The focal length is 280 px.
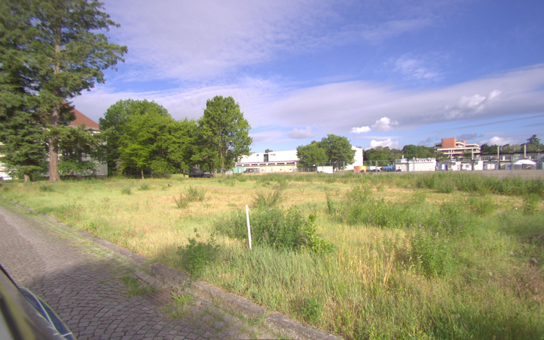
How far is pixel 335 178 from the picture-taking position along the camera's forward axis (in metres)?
25.9

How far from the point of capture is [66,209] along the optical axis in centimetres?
1006

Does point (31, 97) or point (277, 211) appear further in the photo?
point (31, 97)

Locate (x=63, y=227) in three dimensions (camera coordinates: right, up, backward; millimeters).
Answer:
(-5876, -1616, -8115)

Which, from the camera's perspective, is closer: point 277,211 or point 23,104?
point 277,211

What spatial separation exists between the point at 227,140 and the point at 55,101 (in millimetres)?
19608

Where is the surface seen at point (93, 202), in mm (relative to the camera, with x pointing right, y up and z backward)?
(-7828, -1453, -12661)

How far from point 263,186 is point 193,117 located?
29.8 meters

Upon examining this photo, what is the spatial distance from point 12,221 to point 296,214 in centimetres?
923

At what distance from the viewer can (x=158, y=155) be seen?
49.1 m

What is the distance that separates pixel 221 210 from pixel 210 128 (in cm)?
3109

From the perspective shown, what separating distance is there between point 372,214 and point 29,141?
134 feet

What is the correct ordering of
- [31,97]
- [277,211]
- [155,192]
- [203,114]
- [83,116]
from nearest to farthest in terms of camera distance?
1. [277,211]
2. [155,192]
3. [31,97]
4. [203,114]
5. [83,116]

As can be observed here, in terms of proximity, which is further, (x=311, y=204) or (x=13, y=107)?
(x=13, y=107)

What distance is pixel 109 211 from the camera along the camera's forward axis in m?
9.87

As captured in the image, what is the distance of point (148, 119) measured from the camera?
47.7m

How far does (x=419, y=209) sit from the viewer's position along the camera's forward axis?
770 centimetres

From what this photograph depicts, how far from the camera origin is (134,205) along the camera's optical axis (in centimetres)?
1181

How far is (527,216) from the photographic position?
6.52 meters

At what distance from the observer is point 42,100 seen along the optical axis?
31.2 meters

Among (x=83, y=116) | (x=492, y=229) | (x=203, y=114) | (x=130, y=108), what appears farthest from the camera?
(x=83, y=116)

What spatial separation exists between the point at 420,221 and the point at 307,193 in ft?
31.2

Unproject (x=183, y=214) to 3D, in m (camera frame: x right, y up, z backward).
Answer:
(-2.49, -1.31, -8.36)
